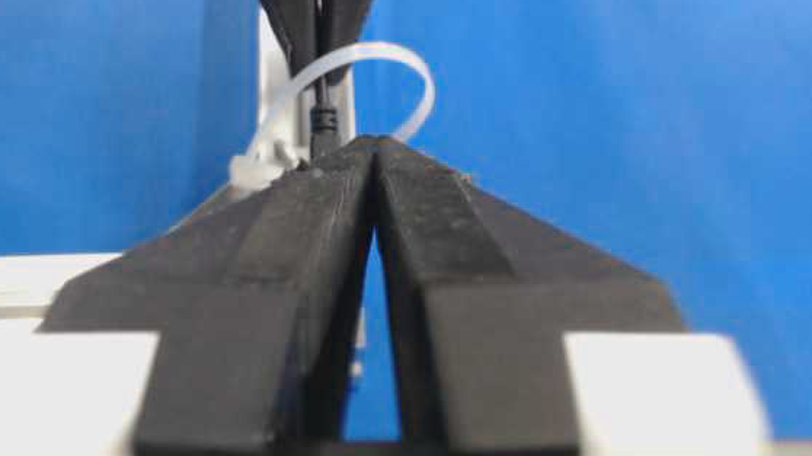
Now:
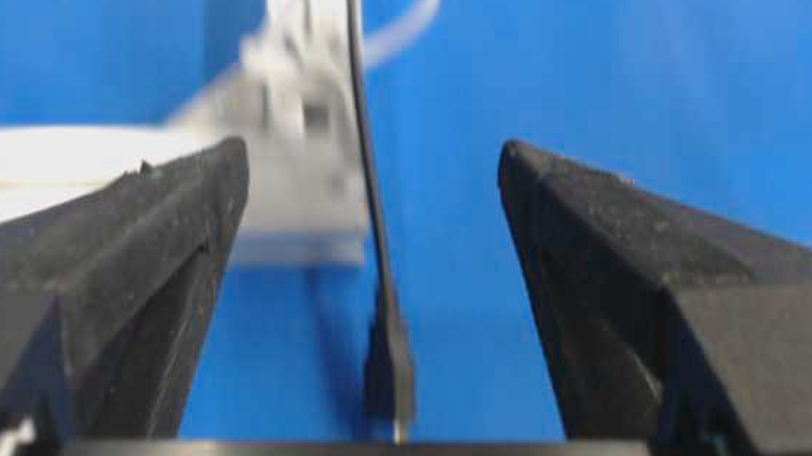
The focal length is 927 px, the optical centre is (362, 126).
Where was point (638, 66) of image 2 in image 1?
[647, 172]
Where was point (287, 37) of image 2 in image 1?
[277, 148]
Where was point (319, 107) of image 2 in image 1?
hidden
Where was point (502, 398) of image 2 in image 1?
out of view
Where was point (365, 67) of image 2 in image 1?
hidden
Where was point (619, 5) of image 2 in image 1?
[624, 110]
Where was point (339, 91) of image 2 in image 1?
hidden
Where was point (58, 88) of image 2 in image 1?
[43, 209]
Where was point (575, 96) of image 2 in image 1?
[584, 206]
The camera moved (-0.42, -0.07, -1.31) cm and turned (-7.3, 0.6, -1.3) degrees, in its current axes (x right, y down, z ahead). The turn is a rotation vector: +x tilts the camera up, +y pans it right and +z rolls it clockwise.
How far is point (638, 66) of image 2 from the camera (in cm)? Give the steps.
In image 1: (647, 172)
Lens distortion: small
Without the rotation = (647, 172) rotated by (7.3, -0.6, 1.3) degrees = (637, 60)
Parallax in y = 60 - 66 = -6 px, too small to triangulate
Depth by eye ≈ 32.8 cm
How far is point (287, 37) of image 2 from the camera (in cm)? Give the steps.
In image 1: (277, 148)
Lens distortion: small
Without the rotation = (277, 148) rotated by (7.3, -0.6, 1.3) degrees = (268, 27)
Parallax in x = 268 - 287 = -19 px
Pixels from centre = 268 - 362 = -94 px
Depth = (focal length · move right - pixels from centre · move ahead) / parallax = (927 · (-0.42) - (-94) · (-1.31)) / (-19) = (-389.34 - 123.14) / (-19) = -512.48 / (-19) = 27.0 cm
